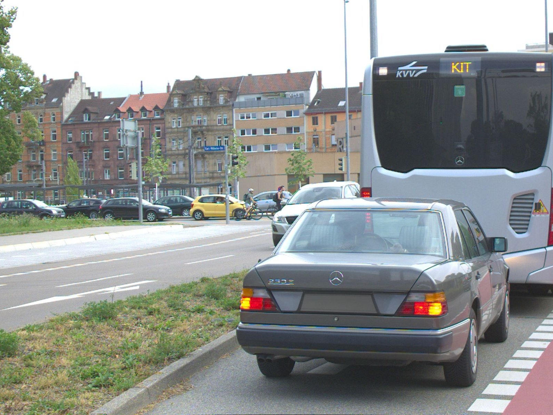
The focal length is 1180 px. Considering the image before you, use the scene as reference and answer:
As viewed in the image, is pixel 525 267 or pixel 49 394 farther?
pixel 525 267

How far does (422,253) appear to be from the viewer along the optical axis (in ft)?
30.0

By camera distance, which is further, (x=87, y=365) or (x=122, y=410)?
(x=87, y=365)

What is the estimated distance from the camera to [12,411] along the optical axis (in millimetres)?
7587

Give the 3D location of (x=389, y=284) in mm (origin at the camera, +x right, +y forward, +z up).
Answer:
(779, 8195, -529)

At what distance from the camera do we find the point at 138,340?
37.8 feet

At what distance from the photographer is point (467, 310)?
8.59m

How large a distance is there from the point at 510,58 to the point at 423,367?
20.2ft

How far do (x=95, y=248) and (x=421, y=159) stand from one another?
21.7 metres

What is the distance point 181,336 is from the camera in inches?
460

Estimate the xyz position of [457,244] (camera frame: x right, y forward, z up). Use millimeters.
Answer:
(1368, 8966, -279)

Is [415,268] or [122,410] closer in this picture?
[122,410]

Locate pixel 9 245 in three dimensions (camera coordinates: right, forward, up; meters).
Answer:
(-7.53, 33.51, -1.05)

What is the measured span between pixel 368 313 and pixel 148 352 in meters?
2.92

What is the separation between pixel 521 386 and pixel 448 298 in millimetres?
1564

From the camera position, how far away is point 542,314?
14.6 m

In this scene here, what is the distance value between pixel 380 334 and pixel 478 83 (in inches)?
263

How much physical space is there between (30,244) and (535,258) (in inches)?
908

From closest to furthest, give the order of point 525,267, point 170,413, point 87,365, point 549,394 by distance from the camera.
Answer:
1. point 170,413
2. point 549,394
3. point 87,365
4. point 525,267

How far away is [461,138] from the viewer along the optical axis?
14.2 m

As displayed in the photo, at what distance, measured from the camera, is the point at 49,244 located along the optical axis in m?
35.6

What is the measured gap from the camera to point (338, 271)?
8.36 meters

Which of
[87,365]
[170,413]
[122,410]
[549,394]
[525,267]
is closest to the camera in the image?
[122,410]
